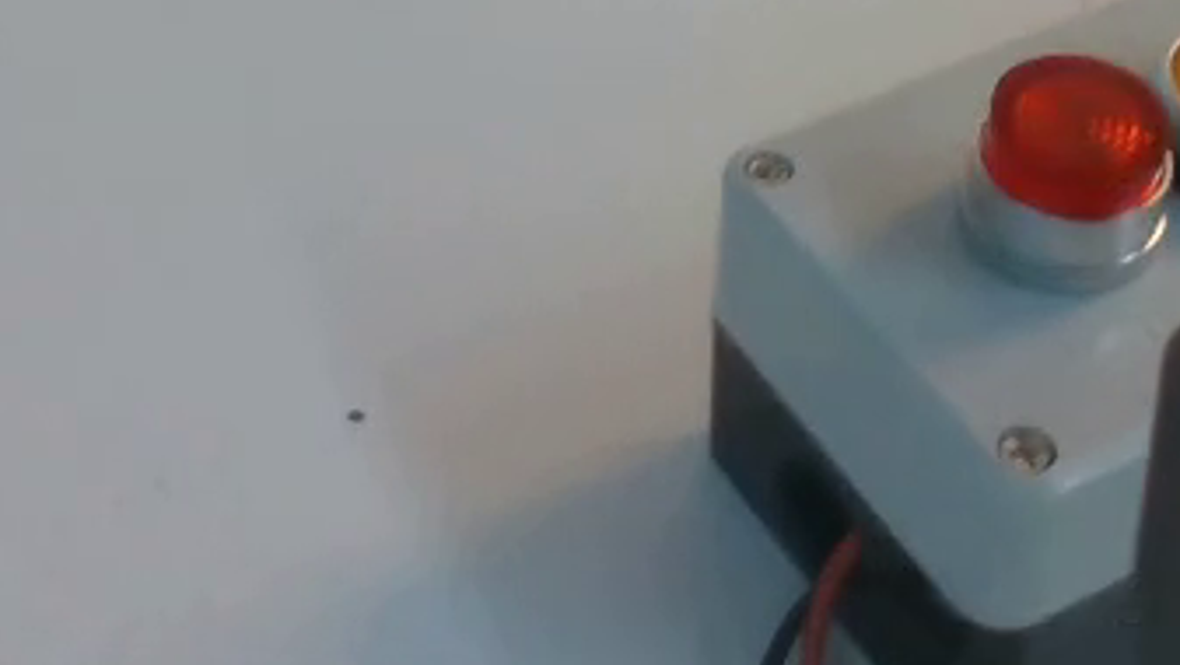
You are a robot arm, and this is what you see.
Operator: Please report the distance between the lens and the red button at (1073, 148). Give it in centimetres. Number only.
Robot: 28.3
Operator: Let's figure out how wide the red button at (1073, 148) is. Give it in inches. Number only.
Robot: 1.0
